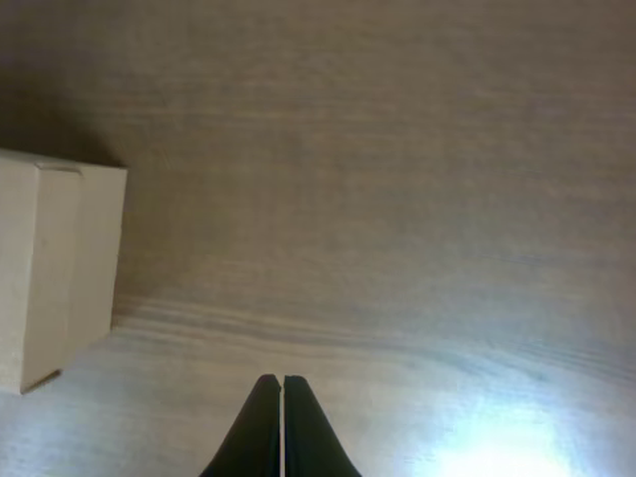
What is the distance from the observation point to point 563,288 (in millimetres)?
317

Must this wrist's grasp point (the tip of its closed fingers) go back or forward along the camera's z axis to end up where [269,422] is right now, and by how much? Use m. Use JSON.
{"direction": "back", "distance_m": 0.023}

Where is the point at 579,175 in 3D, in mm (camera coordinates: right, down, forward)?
(179, -43, 308)

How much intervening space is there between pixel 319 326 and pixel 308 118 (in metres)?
0.155

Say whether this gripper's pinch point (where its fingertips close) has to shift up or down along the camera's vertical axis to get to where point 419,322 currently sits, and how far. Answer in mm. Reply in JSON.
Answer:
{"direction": "down", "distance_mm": 28}

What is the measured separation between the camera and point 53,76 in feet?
1.044

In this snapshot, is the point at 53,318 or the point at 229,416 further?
the point at 229,416

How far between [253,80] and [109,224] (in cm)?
15.2

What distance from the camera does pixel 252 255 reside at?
0.326 m

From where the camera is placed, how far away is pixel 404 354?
32.9 centimetres

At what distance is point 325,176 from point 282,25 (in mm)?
112

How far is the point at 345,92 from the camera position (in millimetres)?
309

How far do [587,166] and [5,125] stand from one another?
1.435ft

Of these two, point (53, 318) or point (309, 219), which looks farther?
point (309, 219)

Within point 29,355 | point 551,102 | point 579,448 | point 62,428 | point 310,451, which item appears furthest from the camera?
point 62,428

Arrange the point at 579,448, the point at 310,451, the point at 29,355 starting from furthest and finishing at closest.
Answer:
the point at 579,448, the point at 29,355, the point at 310,451

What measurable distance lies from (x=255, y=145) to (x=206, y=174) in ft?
0.143

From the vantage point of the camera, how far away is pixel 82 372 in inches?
13.60

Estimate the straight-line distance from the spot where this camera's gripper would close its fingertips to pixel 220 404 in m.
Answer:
0.276

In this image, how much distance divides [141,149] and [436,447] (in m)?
0.322

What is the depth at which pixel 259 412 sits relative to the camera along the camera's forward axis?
0.074 meters

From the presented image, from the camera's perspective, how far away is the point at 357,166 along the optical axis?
31.5 cm

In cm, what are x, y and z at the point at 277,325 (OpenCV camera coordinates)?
(-3.2, 6.7, 33.1)

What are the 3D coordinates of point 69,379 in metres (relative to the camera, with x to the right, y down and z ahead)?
(-0.210, 0.120, 0.347)

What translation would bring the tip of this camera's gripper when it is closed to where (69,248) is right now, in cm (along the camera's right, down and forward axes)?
(-15.1, -2.8, 16.8)

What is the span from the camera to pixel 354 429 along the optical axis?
33.8 cm
